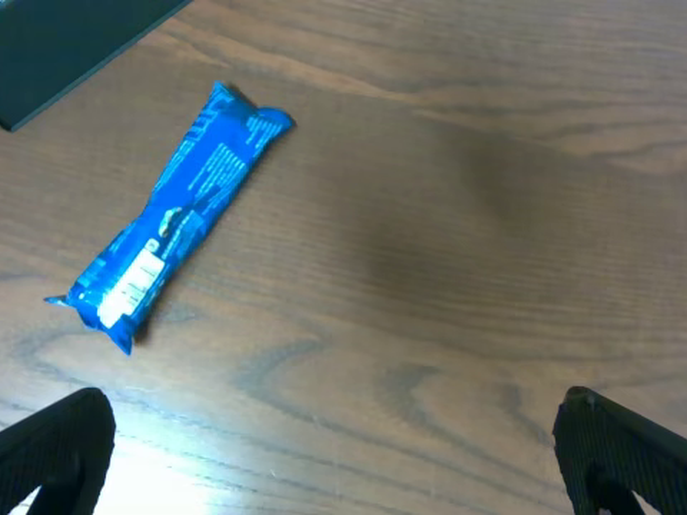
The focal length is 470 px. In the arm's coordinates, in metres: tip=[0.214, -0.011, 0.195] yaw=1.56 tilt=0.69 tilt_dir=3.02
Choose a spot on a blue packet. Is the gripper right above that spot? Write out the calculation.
Blue packet: pixel (113, 292)
Going straight down, the gripper lands at: (297, 393)
Gap right in the picture ≈ -0.108 m
Gap up in the picture ≈ 0.056 m
Picture right, in the arm's axes = (cos(yaw), sin(yaw)) = (cos(1.56), sin(1.56)) = (0.011, 1.000)
Picture up, in the arm's axes = (-sin(yaw), cos(yaw)) = (-1.000, 0.011)
Move = gap right × picture right + gap up × picture up = -0.108 × (0.011, 1.000) + 0.056 × (-1.000, 0.011) = (-0.057, -0.107) m
New position = tip + move = (0.214, -0.011) + (-0.057, -0.107) = (0.157, -0.118) m
Distance to move = √((-0.057)² + (-0.107)²) = 0.121 m
Lined up (within 0.02 m)? 0.121 ≥ 0.02, so no
